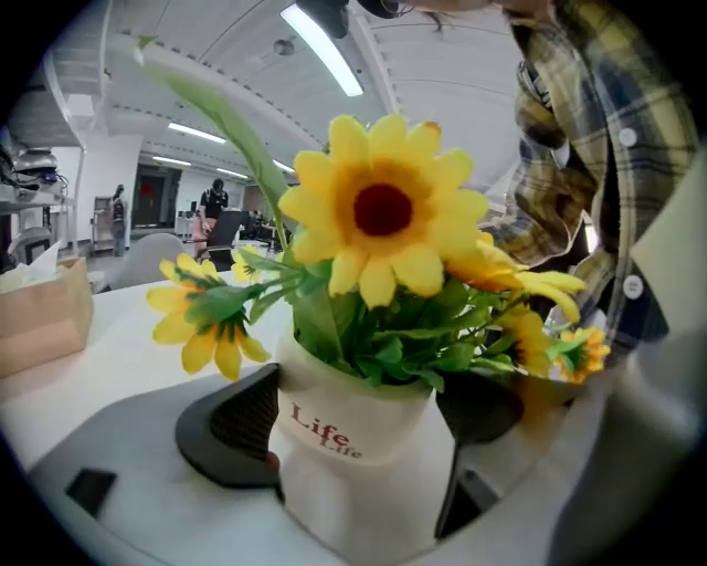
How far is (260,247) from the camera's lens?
10.931 ft
